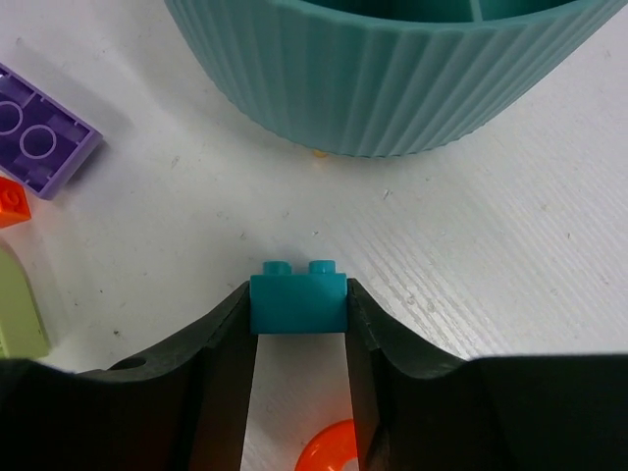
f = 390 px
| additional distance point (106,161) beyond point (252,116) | 29 millimetres. |
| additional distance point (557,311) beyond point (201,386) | 86 millimetres. |
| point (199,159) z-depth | 163 millimetres. |
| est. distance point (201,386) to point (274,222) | 95 millimetres. |
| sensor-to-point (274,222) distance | 160 millimetres. |
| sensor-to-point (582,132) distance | 168 millimetres. |
